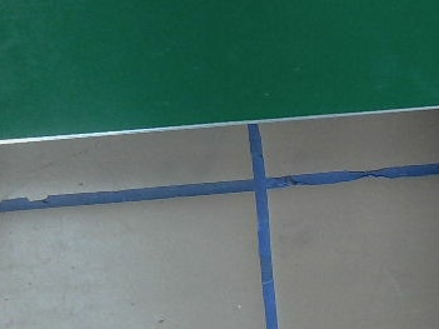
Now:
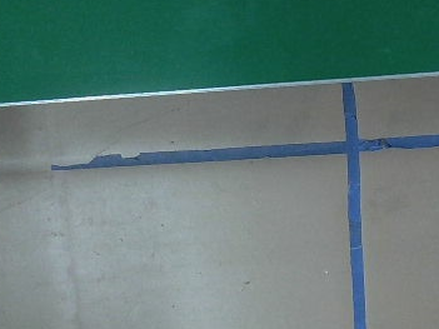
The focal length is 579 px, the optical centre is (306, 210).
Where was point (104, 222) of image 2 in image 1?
[12, 266]
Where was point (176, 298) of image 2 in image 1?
out of view
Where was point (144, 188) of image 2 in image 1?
[53, 230]
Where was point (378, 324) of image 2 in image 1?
out of view
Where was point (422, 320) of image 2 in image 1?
out of view
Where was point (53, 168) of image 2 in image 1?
out of view
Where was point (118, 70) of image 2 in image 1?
[20, 116]
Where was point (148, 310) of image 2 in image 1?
out of view
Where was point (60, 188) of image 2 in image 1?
out of view
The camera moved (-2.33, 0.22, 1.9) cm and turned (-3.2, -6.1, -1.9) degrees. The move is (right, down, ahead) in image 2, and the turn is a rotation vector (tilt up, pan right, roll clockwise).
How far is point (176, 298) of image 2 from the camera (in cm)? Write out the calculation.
In image 1: out of view, so can't triangulate
Estimated depth ≈ 49.7 cm
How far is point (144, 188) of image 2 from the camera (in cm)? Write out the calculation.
In image 1: (53, 230)
Lens distortion: small
Corrected for the turn = (53, 230) rotated by (3.2, 6.1, 1.9) degrees = (123, 190)
Parallax in x = 123 - 144 = -21 px
Pixels from centre = 123 - 306 = -183 px
Depth = (focal length × move right - pixels from centre × move ahead) / parallax = (579 × (-2.33) - (-183) × 1.9) / (-21) = (-1349.07 - (-347.7)) / (-21) = -1001.37 / (-21) = 47.7 cm
